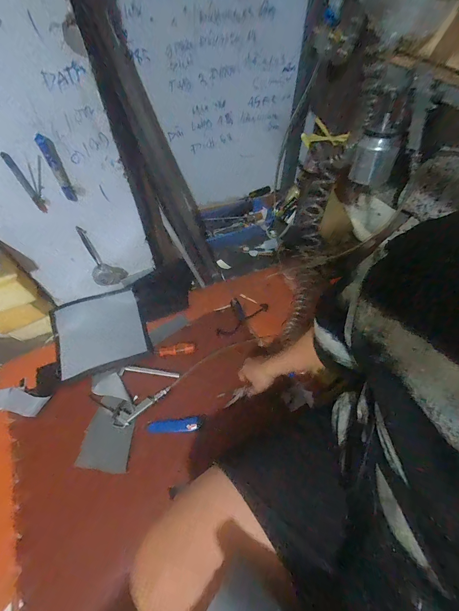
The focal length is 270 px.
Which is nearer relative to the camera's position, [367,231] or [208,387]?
[208,387]

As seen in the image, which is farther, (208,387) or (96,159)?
(208,387)

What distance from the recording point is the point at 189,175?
0.95 metres

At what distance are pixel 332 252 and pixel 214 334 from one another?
0.68 meters

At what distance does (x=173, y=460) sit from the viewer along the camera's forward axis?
0.68m

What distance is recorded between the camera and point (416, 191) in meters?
1.16

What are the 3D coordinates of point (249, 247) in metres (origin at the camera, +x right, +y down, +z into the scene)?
(0.079, -0.226, 1.052)

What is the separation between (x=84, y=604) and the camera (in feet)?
1.75

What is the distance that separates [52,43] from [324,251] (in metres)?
1.00

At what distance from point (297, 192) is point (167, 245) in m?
0.56

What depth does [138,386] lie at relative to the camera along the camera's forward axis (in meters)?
0.74

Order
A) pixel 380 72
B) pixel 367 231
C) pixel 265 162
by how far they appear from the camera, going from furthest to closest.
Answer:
1. pixel 367 231
2. pixel 265 162
3. pixel 380 72

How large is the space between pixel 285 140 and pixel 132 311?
30.57 inches

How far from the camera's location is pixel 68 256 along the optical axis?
0.74 m

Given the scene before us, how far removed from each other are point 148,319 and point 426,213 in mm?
1249

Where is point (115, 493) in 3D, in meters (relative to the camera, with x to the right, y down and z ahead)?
(-0.260, 0.428, 0.619)

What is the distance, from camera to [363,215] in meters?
1.30

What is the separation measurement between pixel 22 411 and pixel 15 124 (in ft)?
2.17

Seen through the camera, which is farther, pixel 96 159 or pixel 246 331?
pixel 246 331

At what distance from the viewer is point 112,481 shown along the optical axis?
630 mm

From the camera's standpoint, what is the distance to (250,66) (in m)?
0.79

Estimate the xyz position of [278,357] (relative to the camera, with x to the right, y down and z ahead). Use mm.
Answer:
(105, 111, 585)

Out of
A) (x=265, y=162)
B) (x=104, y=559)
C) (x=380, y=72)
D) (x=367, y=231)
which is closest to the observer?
(x=104, y=559)
